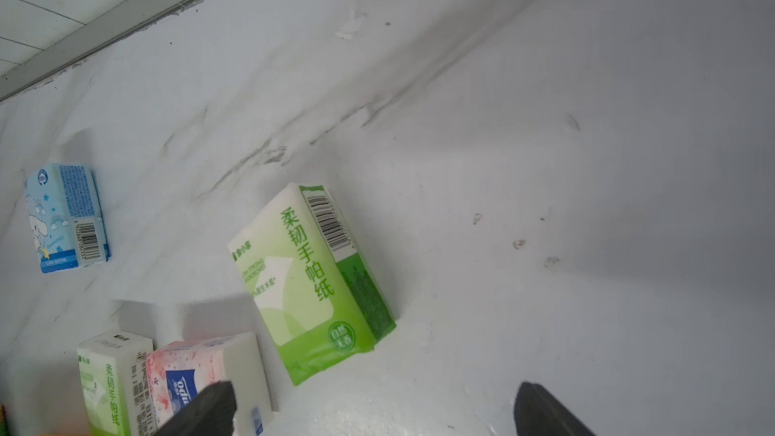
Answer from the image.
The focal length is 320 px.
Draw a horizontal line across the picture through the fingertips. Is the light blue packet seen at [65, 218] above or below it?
above
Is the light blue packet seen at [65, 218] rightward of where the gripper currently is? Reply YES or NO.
NO
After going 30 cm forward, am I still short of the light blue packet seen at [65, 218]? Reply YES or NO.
NO
